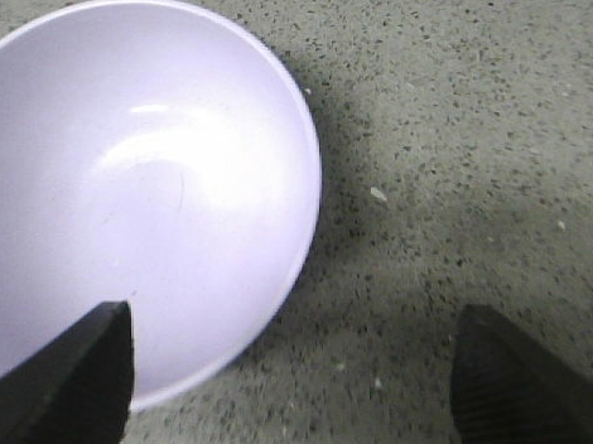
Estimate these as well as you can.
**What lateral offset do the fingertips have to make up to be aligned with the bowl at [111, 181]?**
Left: 7 centimetres

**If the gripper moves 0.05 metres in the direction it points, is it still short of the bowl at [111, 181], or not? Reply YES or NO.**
YES

